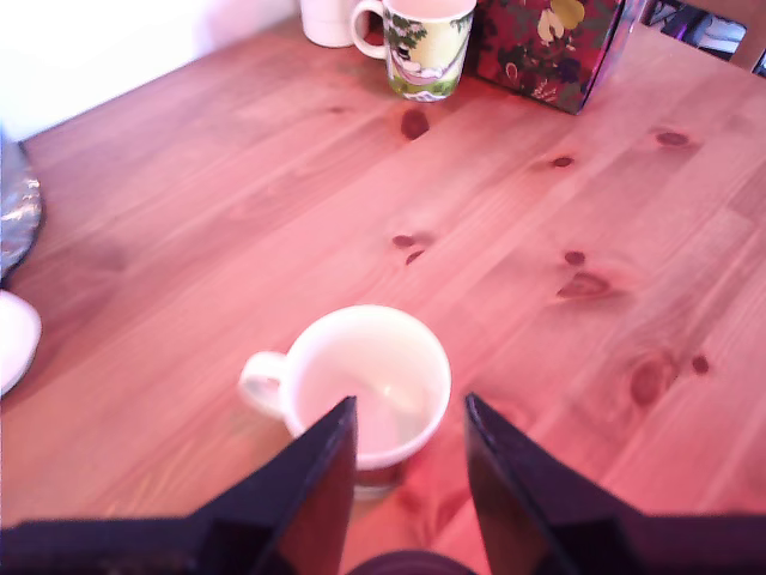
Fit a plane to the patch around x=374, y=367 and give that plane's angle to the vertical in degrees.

1

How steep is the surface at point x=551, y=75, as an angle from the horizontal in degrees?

86

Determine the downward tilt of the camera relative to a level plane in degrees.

55

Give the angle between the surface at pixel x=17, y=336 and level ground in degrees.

68

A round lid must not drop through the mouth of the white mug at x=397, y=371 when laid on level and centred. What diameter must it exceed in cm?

7.3

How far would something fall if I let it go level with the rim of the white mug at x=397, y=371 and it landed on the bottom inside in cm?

7.6

